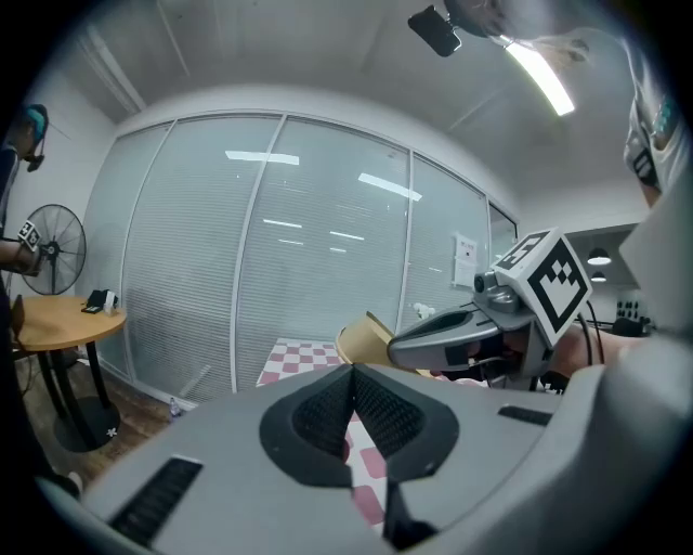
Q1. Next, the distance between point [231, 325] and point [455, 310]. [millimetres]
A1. roughly 1106 millimetres

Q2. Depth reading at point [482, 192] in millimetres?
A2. Roughly 1401 millimetres.

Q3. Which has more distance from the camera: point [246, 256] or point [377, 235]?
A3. Point [377, 235], by depth.

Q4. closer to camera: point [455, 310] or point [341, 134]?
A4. point [455, 310]

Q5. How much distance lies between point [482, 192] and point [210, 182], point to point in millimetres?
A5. Roughly 2505 millimetres in a straight line.

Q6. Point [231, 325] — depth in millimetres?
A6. Close to 849 millimetres.

